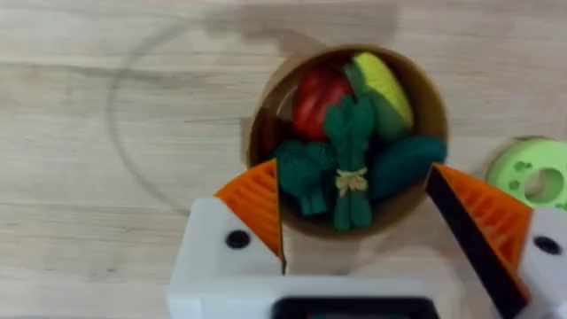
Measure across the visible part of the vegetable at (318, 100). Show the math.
Real size ≈ 5.3 cm
Edge pixels: (300, 132), (336, 70)
Apparent size = sqrt((336 - 300)^2 + (132 - 70)^2) = 72 px
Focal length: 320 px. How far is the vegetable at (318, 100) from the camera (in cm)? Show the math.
Depth = focal length * real size / apparent size = 320 * 5.3 / 72 = 23.6 cm
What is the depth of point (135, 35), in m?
0.29
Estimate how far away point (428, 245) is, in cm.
35.0
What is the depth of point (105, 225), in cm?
34.2
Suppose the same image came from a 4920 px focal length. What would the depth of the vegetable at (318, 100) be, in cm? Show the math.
Depth = focal length * real size / apparent size = 4920 * 5.3 / 72 = 362.2 cm
